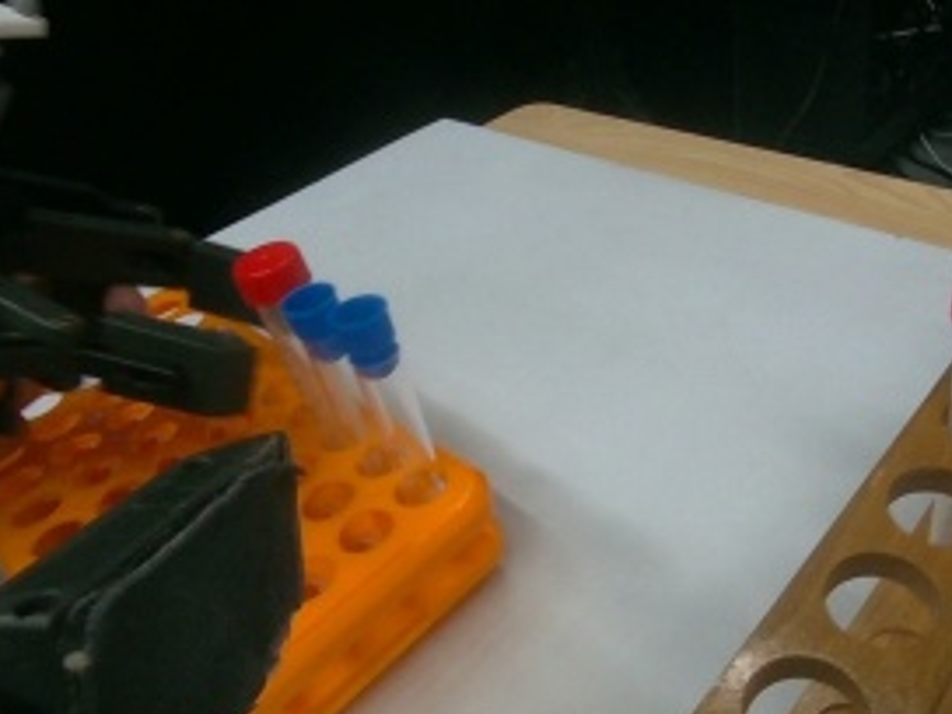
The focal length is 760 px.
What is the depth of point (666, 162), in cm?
55.5
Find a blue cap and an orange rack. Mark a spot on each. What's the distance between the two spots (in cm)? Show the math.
Blue cap: at (362, 316), depth ≈ 20.8 cm
Orange rack: at (404, 551), depth ≈ 22.9 cm
Gap in the image plane ≈ 6.8 cm
Depth gap = 22.9 - 20.8 = 2.1 cm
Total distance = √(gap in the image plane² + depth gap²) = √(6.8² + 2.1²) = 7.1 cm
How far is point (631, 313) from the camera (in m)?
0.387
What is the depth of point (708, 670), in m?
0.238
